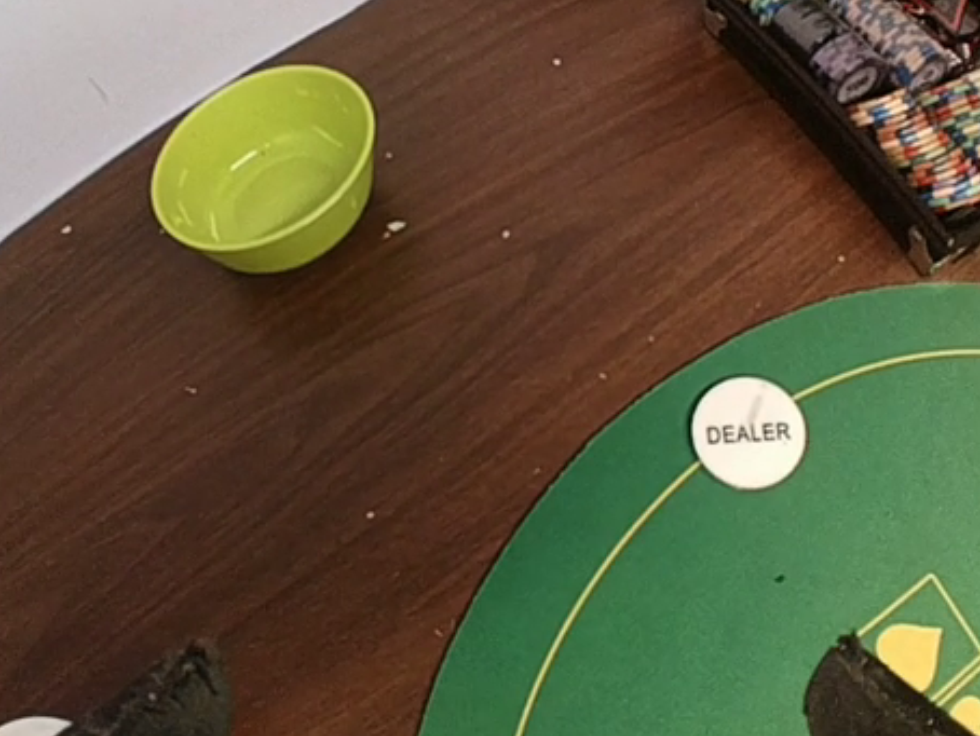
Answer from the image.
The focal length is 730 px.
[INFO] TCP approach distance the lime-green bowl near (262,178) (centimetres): 29.2
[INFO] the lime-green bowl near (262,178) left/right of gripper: left
